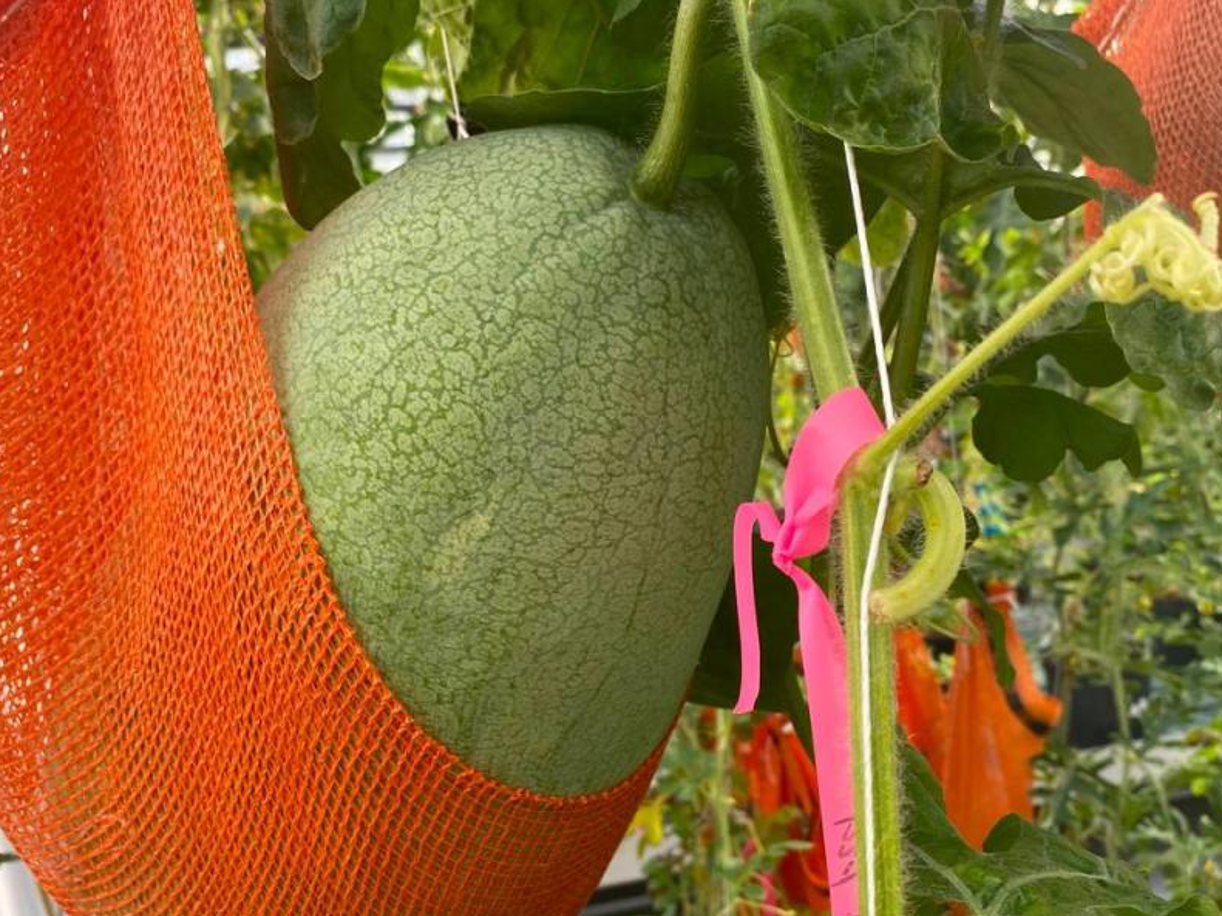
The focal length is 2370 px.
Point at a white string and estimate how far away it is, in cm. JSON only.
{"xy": [867, 569], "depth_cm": 56.8}
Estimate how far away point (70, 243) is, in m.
0.740
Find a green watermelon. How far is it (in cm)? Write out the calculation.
Pixel: (524, 442)
Opposite edges: (496, 136), (556, 794)
Span in pixels = √((556 − 496)² + (794 − 136)²) = 661 px
Actual span ≈ 19.1 cm
Depth = focal length × actual span ÷ span in pixels = 2370 × 19.1 ÷ 661 = 68.5 cm
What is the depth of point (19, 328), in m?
0.737
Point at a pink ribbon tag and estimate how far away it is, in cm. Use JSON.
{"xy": [821, 660], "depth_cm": 60.0}
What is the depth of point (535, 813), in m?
0.718
